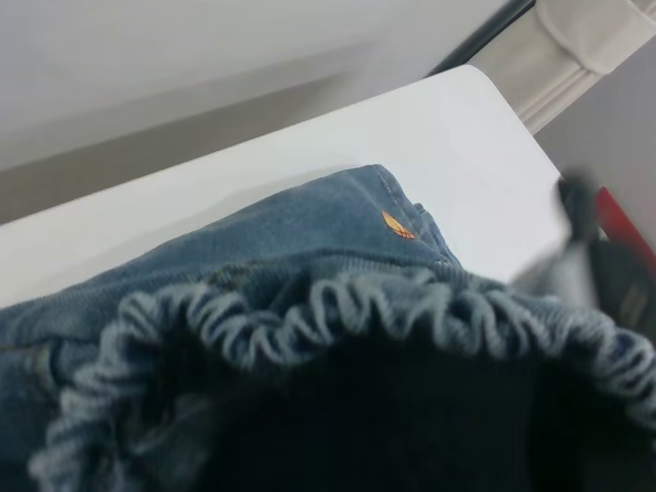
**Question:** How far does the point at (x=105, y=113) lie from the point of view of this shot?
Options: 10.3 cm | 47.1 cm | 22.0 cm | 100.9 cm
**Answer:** 47.1 cm

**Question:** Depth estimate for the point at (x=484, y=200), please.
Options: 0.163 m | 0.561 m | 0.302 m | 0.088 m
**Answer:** 0.561 m

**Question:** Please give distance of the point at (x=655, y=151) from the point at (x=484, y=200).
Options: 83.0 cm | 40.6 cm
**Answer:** 83.0 cm

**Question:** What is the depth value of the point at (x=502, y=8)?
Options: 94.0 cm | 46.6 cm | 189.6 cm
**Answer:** 94.0 cm

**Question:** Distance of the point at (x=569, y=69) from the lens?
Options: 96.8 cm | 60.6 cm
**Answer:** 96.8 cm

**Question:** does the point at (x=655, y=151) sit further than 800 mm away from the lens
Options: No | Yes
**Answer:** Yes

